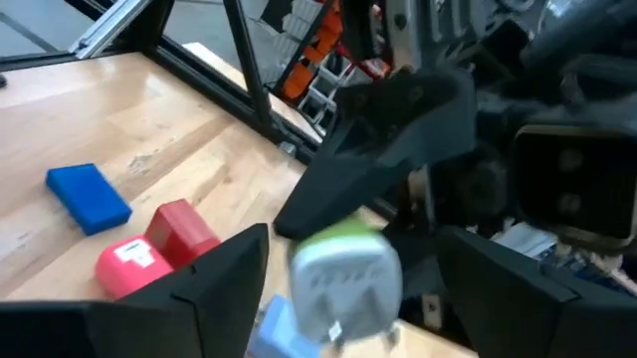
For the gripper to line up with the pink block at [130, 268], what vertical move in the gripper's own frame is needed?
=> 7.5 cm down
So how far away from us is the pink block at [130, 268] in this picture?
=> 21.5 cm
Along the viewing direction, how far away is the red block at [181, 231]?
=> 24.6 cm
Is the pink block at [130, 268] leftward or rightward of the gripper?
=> Left
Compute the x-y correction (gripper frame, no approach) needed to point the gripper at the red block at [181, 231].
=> 11.8 cm left, 6.7 cm down
